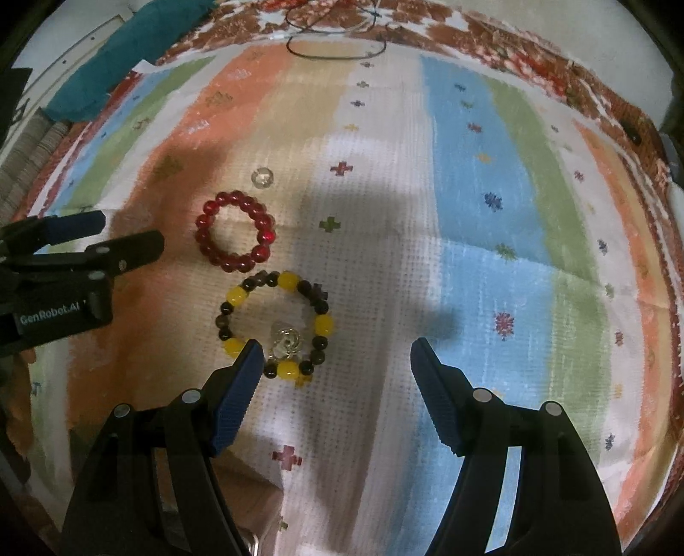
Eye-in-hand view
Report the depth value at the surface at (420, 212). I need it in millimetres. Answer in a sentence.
The estimated depth of the surface at (420, 212) from the camera is 198 mm.
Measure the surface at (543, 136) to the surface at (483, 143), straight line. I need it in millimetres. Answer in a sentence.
The straight-line distance between the surface at (543, 136) and the surface at (483, 143) is 158 mm.
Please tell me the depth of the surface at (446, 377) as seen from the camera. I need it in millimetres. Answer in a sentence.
The surface at (446, 377) sits 88 mm from the camera.
